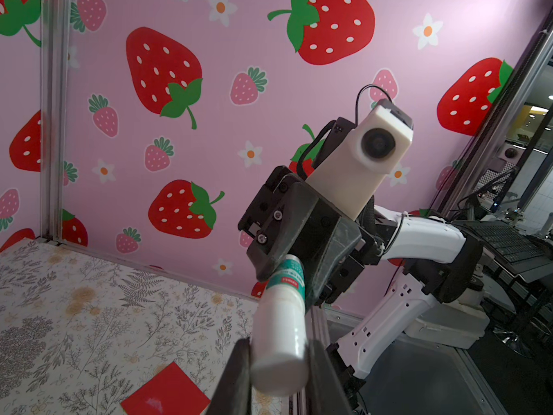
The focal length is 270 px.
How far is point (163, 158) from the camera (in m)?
0.68
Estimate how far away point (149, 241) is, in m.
0.76
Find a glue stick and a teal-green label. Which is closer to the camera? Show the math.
Glue stick: pixel (277, 364), depth ≈ 8.1 cm
Teal-green label: pixel (288, 275), depth ≈ 12.8 cm
Comparison: 8.1 < 12.8
Closer to the camera: glue stick
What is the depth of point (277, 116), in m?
0.64
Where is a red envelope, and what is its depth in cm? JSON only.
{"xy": [168, 403], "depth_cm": 48.0}
